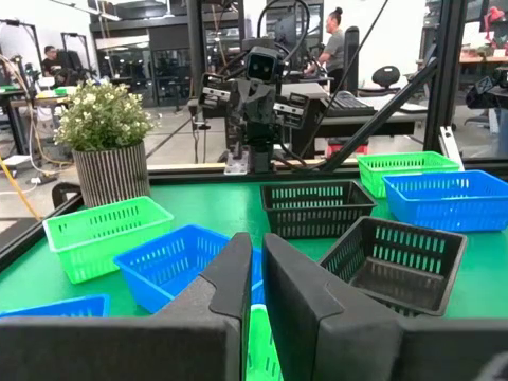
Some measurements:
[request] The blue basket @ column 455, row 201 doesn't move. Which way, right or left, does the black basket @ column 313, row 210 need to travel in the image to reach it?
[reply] Right.
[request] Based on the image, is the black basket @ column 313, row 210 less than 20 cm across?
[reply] Yes.
